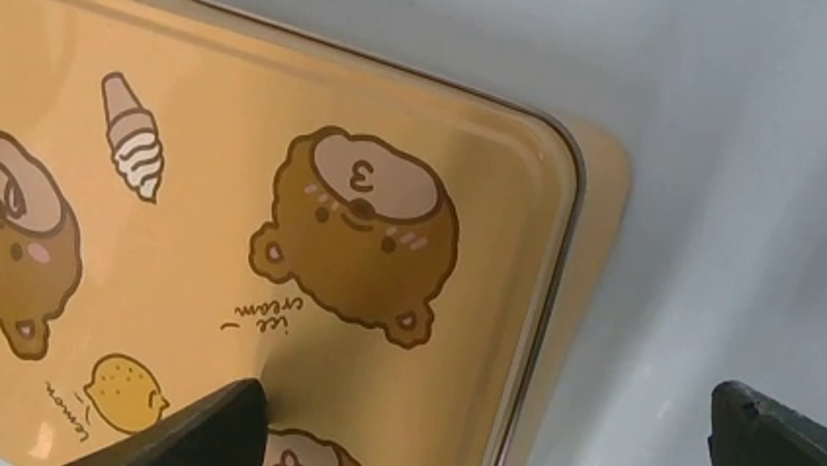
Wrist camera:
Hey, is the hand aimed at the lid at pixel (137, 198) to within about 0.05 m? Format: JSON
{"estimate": false}

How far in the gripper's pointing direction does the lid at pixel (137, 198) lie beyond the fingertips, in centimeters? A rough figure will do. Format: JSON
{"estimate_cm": 3}

